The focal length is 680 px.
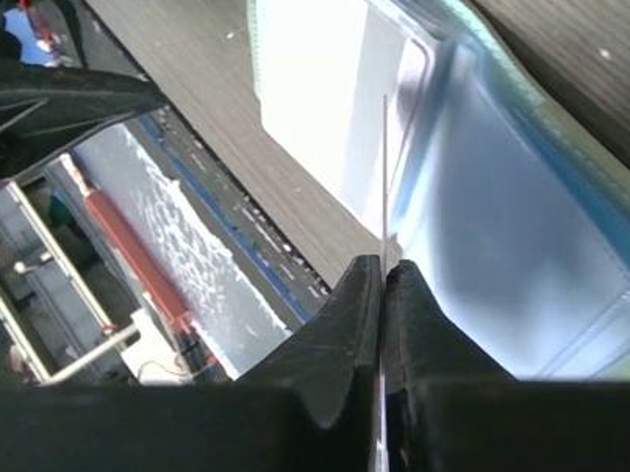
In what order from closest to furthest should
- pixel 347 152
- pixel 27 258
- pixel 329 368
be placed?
pixel 329 368 → pixel 347 152 → pixel 27 258

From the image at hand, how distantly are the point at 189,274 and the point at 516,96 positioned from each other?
0.585 m

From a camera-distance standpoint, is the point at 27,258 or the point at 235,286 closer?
the point at 235,286

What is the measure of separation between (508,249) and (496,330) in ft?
0.105

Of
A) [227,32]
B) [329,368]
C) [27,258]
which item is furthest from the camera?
[27,258]

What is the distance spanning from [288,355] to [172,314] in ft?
2.492

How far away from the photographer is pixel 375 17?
0.495 ft

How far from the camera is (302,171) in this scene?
11.01 inches

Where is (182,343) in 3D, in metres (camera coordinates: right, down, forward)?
(-0.181, 0.147, 0.981)

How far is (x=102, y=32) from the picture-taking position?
1.402 ft

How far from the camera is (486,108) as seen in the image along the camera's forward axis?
0.135 meters

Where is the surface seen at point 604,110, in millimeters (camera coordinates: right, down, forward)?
(56, -24, 124)

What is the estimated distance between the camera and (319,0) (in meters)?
0.163

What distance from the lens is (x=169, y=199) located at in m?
0.535

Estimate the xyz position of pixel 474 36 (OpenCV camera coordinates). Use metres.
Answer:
(0.034, -0.043, 0.139)

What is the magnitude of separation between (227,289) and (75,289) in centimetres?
382.6

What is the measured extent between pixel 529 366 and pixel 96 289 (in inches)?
165.35

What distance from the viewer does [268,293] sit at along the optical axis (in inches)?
17.17

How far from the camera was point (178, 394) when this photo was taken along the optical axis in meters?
0.035

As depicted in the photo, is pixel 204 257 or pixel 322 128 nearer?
pixel 322 128

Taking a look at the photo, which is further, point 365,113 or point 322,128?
point 322,128

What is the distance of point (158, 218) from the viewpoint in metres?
0.642

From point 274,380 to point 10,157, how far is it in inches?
8.28
